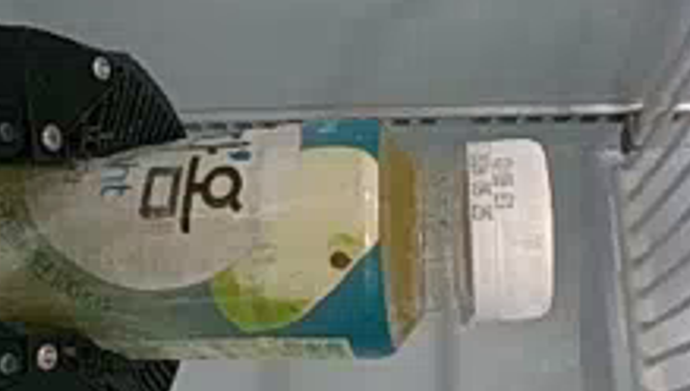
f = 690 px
the depth at pixel 215,291 in cm? Just the number.
14.0
Less than 20 centimetres between the lens and pixel 259,171?
yes
Pixel 423,127 is less than 30 centimetres from camera, true?
no
